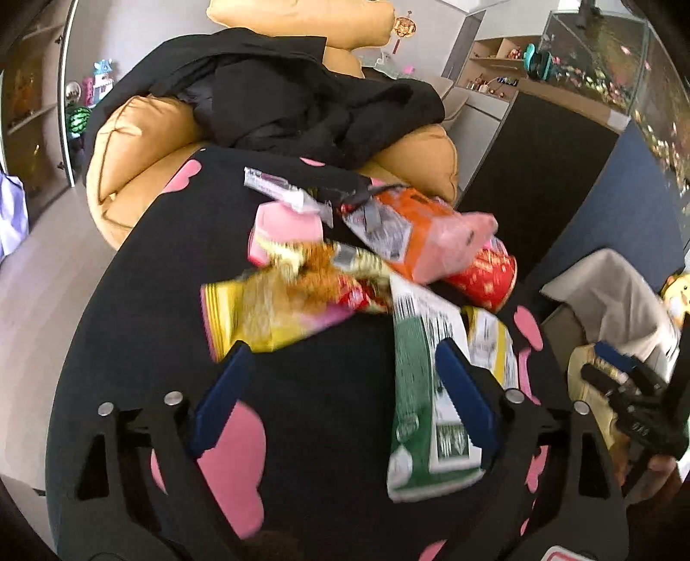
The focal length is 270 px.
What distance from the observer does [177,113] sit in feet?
1.11

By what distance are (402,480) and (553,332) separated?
64.4 cm

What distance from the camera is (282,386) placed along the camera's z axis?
0.16m

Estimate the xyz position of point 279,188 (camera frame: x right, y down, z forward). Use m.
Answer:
(-0.055, -0.076, 0.219)

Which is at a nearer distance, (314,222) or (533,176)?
(314,222)

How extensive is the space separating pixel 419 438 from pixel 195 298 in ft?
0.58

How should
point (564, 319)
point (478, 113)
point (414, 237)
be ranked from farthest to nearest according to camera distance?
1. point (478, 113)
2. point (564, 319)
3. point (414, 237)

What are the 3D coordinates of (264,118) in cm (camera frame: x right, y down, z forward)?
(-13.3, -26.9, 38.3)

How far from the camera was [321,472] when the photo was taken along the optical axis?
0.13m

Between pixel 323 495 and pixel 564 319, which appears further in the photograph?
pixel 564 319

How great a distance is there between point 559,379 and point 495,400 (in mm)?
332

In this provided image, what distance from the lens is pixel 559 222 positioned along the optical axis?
0.41 meters

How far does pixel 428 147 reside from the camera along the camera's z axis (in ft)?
1.49

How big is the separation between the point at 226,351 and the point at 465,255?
0.21 meters

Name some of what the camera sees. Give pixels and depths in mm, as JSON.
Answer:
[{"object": "black cloth", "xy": [327, 388], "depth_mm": 168}]

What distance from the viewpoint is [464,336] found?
0.20 m

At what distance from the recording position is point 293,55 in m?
0.36

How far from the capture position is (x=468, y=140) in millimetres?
2103
